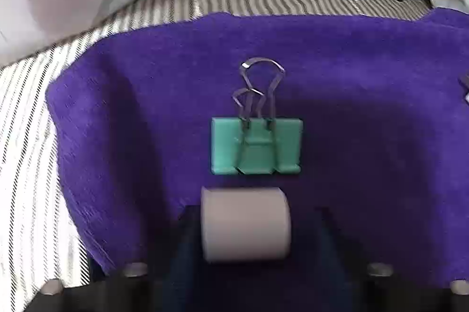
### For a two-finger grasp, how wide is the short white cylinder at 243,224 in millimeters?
32

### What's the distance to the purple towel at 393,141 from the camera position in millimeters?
161

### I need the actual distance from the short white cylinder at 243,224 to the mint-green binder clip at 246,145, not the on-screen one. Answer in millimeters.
42

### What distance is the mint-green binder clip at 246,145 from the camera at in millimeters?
132

